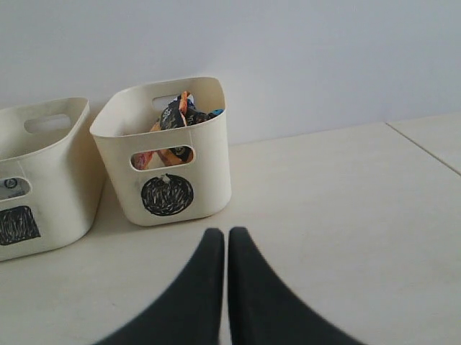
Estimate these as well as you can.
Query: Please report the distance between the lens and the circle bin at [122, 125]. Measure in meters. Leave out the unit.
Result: 0.596
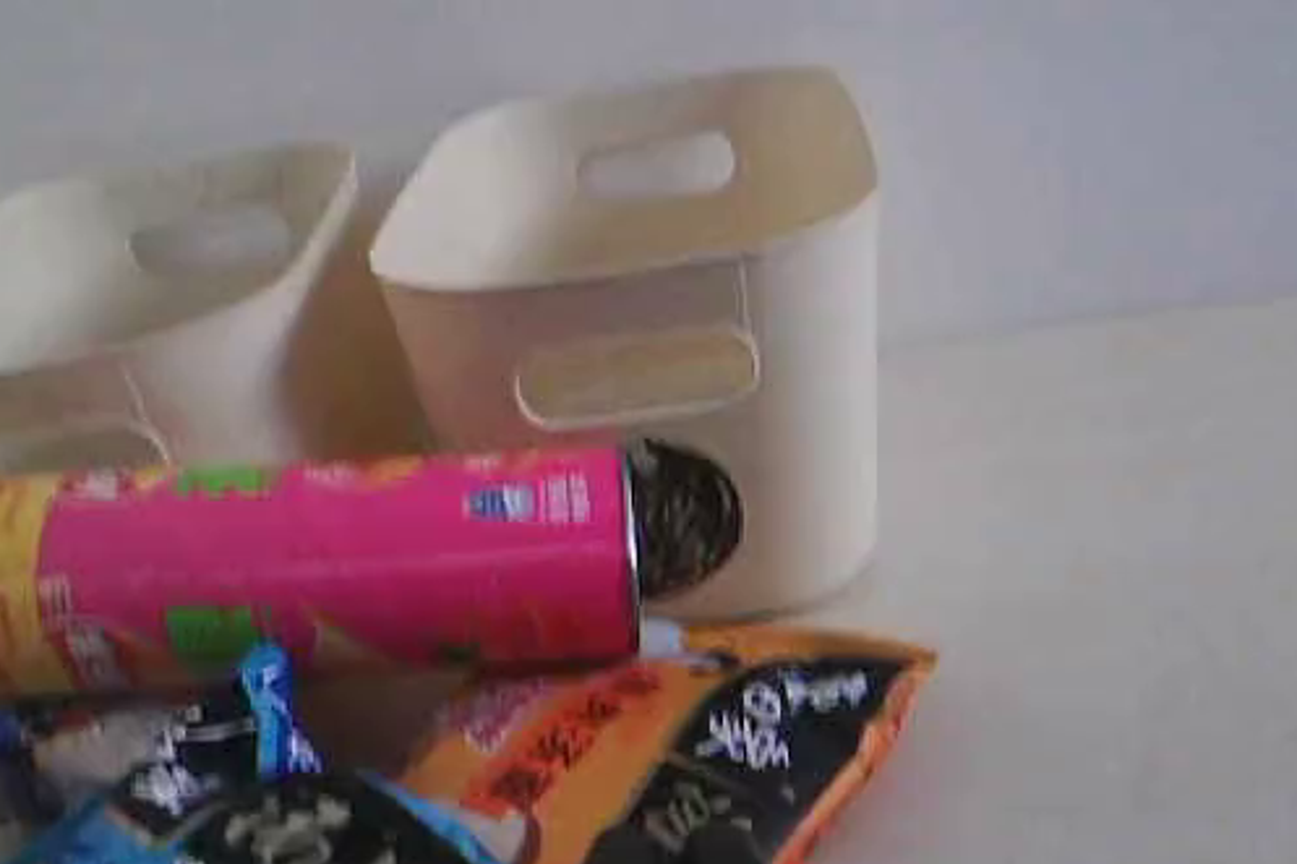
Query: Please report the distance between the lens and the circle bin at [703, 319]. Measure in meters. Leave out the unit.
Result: 0.403
